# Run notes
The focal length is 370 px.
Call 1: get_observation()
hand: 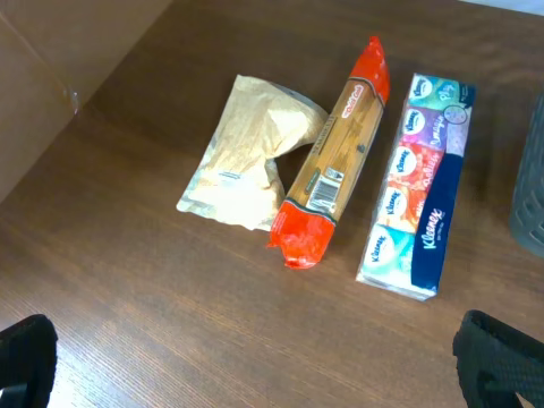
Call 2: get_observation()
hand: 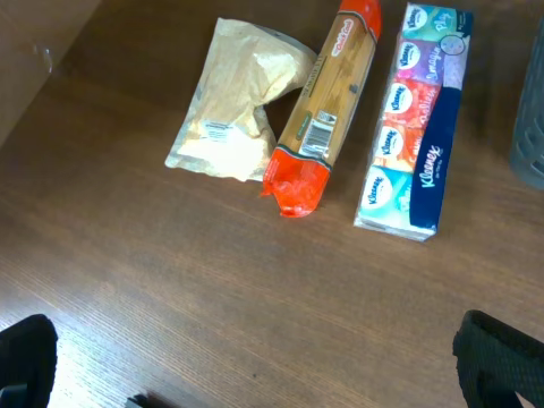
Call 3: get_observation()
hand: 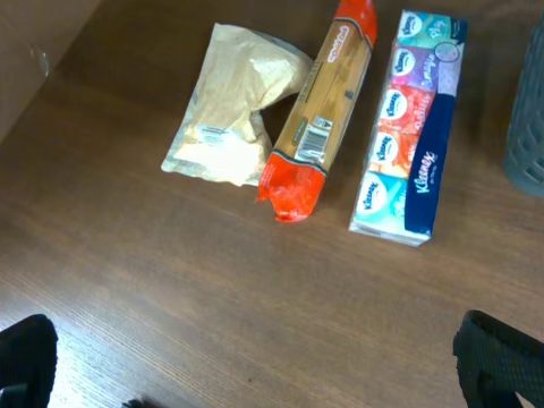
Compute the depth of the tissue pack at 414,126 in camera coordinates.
37.7 cm
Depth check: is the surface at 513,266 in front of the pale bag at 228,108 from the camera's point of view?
Yes
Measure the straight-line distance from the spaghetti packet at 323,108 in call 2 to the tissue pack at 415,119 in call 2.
9.7 cm
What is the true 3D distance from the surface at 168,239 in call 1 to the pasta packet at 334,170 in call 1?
22.4 cm
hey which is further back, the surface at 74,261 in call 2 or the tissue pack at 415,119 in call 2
The surface at 74,261 in call 2
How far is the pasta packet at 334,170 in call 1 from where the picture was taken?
42.7 cm
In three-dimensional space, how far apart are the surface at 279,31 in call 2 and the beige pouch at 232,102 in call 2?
14.9 cm
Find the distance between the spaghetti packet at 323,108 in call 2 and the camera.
40.5 cm
